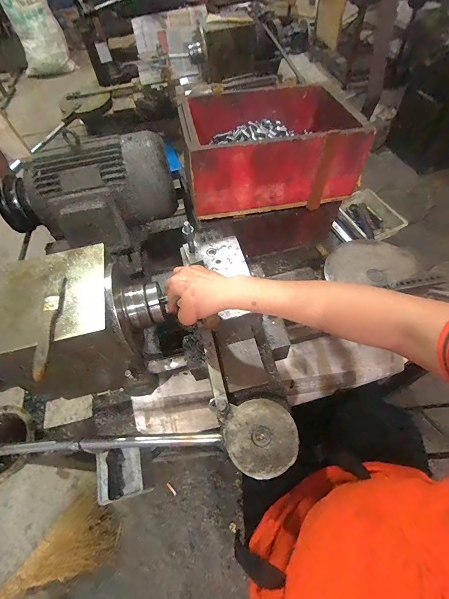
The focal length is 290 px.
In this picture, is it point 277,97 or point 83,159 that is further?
point 277,97

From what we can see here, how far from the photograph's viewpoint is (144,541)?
107.1 cm

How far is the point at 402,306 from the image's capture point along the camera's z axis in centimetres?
31.4

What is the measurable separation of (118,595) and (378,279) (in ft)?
4.313

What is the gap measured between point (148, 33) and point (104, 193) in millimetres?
2364

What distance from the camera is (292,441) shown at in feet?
1.313

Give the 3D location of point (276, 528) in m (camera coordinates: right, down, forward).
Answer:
(0.084, 0.367, 0.470)

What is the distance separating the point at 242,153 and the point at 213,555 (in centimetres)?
128.0

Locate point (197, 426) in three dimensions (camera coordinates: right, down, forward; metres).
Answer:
(-0.056, 0.259, 0.600)

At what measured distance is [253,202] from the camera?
0.624m

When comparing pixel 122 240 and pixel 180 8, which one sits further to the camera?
pixel 180 8

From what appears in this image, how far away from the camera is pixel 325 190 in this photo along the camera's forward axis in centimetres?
63.1

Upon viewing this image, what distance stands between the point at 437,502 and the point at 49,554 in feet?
4.462

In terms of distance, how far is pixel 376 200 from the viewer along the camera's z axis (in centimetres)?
84.0

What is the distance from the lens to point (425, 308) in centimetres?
30.8

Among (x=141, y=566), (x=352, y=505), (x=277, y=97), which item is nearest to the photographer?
(x=352, y=505)

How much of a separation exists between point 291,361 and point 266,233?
0.341 metres

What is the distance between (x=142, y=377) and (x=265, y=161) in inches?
17.99

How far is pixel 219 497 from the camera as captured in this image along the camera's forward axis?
111.9 cm

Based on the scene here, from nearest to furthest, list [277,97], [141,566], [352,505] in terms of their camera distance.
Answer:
[352,505], [277,97], [141,566]

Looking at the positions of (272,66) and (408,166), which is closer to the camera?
(272,66)

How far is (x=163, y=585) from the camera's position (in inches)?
39.73

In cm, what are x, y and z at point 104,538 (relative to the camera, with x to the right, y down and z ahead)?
(-43.0, 85.9, 105.4)
